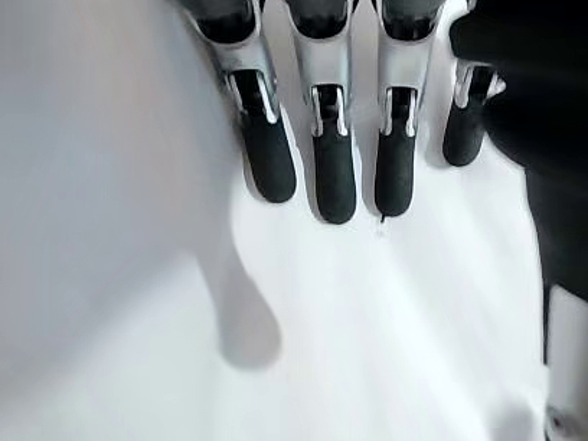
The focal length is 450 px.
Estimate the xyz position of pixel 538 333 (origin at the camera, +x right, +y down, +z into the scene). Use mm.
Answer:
(110, 51, 190)

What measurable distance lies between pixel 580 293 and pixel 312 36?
95 millimetres

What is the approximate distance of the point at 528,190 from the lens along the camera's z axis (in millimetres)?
67

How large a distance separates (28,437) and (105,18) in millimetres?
120

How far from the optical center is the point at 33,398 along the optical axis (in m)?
0.135

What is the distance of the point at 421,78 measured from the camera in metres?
0.137

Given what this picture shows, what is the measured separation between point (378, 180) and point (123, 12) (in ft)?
0.297

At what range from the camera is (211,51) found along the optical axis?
0.127 meters

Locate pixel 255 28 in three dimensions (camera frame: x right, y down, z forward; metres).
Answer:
(-0.009, -0.049, 0.120)

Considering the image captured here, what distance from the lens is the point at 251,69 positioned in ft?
0.417

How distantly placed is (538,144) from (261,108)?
91 millimetres

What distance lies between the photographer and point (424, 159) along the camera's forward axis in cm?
16.6

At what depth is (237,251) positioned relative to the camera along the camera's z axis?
0.148 metres

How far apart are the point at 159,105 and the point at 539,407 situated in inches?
7.94

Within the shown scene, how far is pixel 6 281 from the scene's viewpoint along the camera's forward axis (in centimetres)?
13.1

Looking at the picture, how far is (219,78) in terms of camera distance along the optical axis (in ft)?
0.465

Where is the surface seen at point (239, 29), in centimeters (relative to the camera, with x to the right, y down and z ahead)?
(-1.3, -4.8, 11.9)
